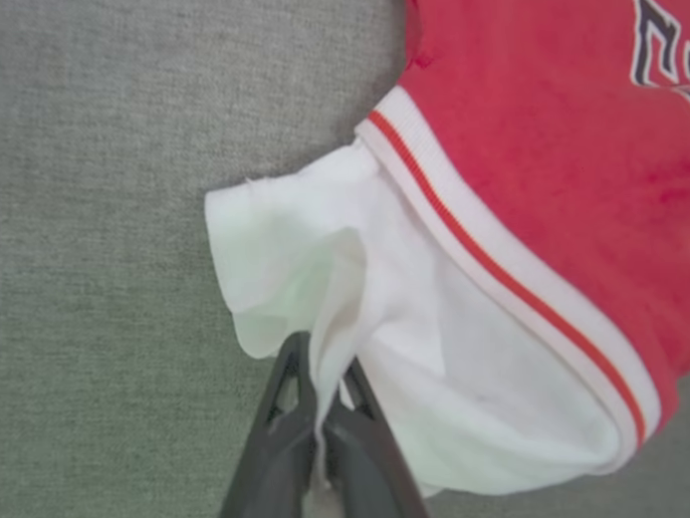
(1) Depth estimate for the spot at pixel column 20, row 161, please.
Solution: Measured from the camera, the spot at pixel column 20, row 161 is 0.112 metres away.
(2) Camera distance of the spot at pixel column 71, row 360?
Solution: From the look of it, the spot at pixel column 71, row 360 is 0.116 metres from the camera.
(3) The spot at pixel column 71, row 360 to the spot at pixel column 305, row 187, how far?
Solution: The actual distance between the spot at pixel column 71, row 360 and the spot at pixel column 305, row 187 is close to 0.072 metres.
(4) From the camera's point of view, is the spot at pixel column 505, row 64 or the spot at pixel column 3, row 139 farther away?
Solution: Out of the spot at pixel column 3, row 139 and the spot at pixel column 505, row 64, the one further from the camera is the spot at pixel column 505, row 64.
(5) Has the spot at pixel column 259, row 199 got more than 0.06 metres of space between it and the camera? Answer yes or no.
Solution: Yes
